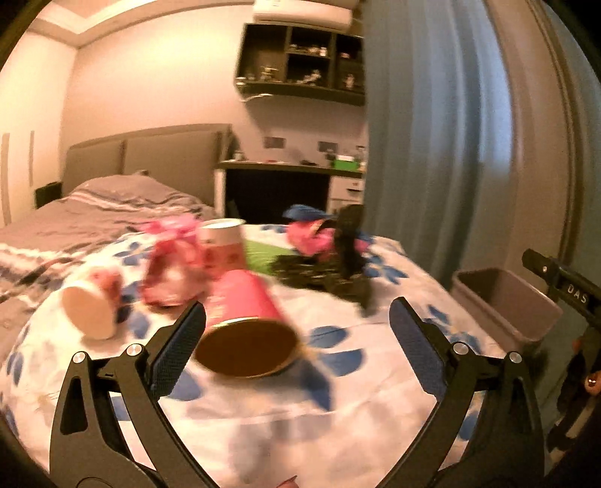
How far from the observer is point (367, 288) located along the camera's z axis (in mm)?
246

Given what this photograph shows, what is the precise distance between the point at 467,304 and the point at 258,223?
5.115 ft

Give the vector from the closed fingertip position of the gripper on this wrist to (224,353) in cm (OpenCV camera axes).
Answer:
(-5.2, 4.6, 1.3)

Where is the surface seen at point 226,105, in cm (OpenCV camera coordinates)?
(-59.8, -111.9, 160.0)

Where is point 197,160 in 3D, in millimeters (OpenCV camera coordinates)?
(-738, -580, 1485)

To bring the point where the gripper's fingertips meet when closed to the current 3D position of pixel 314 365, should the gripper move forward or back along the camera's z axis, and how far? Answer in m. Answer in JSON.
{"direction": "forward", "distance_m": 0.049}

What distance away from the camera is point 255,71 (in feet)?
4.746

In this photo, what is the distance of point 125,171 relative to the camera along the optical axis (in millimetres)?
1409

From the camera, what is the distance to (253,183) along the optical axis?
1625 millimetres

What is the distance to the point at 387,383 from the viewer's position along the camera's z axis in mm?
163

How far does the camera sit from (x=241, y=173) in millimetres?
1569

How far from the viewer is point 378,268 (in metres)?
0.370

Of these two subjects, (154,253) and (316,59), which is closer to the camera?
(154,253)

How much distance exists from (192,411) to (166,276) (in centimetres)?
14.3

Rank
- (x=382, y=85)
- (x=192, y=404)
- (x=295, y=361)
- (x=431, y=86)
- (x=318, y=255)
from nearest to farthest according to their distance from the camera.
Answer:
1. (x=192, y=404)
2. (x=295, y=361)
3. (x=318, y=255)
4. (x=431, y=86)
5. (x=382, y=85)

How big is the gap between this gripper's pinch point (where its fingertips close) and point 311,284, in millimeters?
160

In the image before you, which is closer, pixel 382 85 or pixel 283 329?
pixel 283 329

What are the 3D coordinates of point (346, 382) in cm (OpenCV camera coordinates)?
(4.1, 12.0, 16.4)

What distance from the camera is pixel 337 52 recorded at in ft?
4.562

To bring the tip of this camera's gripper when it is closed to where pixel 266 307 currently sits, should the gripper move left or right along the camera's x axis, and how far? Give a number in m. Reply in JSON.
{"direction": "left", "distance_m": 0.022}

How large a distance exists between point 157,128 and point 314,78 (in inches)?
53.73

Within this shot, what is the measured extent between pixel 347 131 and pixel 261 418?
81.53 inches

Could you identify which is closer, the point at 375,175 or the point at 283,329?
the point at 283,329

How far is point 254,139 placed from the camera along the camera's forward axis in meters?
1.754

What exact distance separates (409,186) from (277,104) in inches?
53.02

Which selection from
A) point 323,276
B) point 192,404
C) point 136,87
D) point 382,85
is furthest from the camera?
point 136,87

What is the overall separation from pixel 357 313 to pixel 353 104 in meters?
1.983
